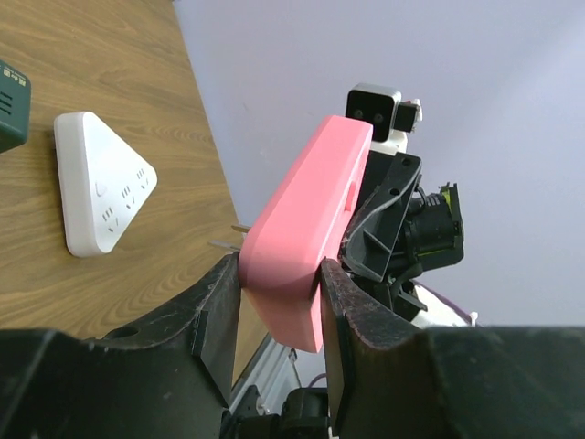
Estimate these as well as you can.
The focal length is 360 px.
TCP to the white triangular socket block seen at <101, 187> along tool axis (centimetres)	15.9
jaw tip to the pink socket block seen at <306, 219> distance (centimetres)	2.1
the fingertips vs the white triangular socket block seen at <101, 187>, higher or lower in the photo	lower
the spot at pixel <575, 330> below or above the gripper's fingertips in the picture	below
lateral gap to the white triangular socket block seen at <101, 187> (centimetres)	left by 17.8
